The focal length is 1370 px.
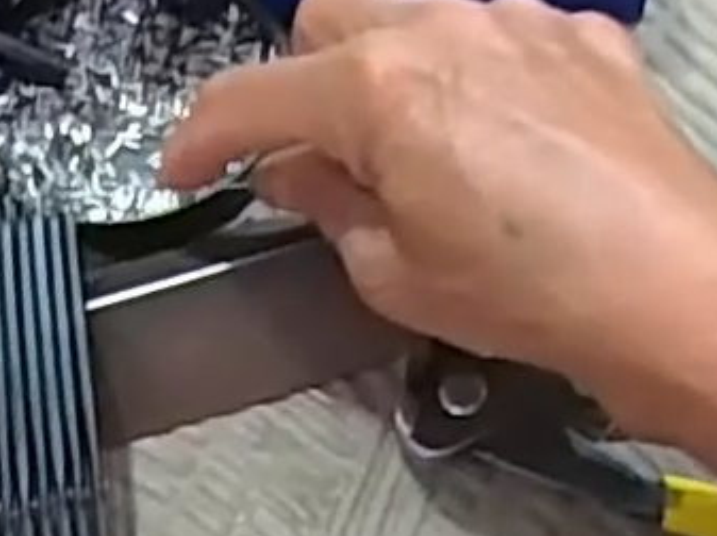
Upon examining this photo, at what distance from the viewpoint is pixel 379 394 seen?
32.9 centimetres

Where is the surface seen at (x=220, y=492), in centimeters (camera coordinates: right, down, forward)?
(-3.2, 5.2, 32.1)

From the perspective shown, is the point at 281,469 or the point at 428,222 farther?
the point at 281,469

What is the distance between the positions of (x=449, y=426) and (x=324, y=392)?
3.5 centimetres

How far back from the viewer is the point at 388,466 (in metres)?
0.32

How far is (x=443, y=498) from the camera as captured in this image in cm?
31.7

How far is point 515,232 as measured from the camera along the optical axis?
9.76 inches

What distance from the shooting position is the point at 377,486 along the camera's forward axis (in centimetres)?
31.9

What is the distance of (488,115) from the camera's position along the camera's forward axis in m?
0.25

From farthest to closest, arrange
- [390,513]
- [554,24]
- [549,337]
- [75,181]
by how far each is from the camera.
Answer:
[75,181] → [390,513] → [554,24] → [549,337]

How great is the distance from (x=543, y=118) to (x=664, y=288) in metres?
0.04

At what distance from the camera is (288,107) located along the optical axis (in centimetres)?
27.1

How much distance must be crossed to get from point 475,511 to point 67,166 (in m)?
0.14

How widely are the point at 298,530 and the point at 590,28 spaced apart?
0.13 m

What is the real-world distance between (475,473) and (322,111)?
10.0 cm

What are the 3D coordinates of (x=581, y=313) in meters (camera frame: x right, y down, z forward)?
(0.040, 0.008, 0.246)

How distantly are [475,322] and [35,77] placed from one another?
0.16m

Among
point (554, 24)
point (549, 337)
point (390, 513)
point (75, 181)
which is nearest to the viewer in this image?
point (549, 337)

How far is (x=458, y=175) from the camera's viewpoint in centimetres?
25.0

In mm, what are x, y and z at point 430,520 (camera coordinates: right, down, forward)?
(16, 57, 315)

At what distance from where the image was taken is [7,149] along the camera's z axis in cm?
35.6

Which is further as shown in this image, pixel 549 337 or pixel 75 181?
pixel 75 181
